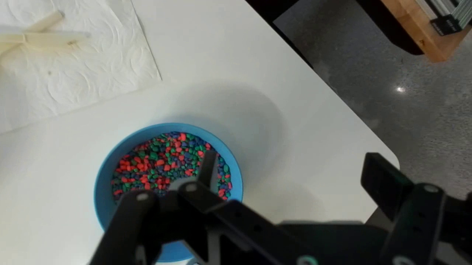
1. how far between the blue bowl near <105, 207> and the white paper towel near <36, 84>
approximately 17.5 cm
